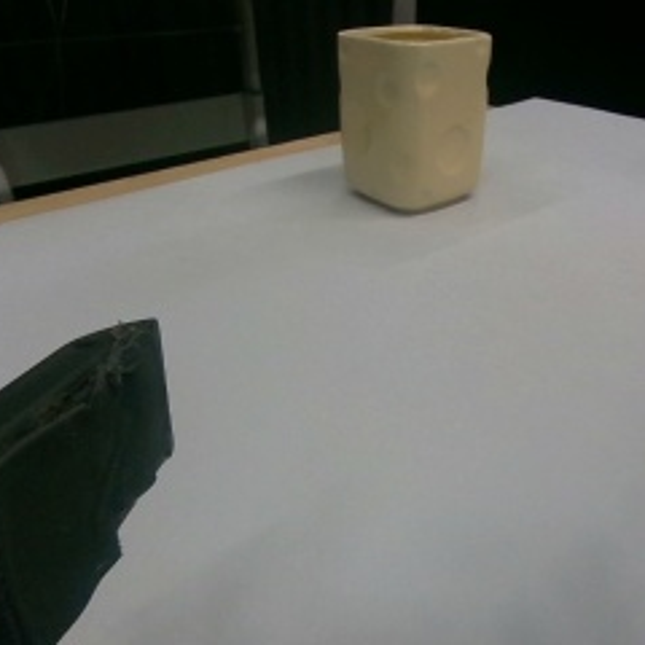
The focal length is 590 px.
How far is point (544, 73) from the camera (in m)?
1.327
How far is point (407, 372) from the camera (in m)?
0.255
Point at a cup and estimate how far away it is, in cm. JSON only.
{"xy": [409, 65], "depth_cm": 34.9}
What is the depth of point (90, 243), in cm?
36.2
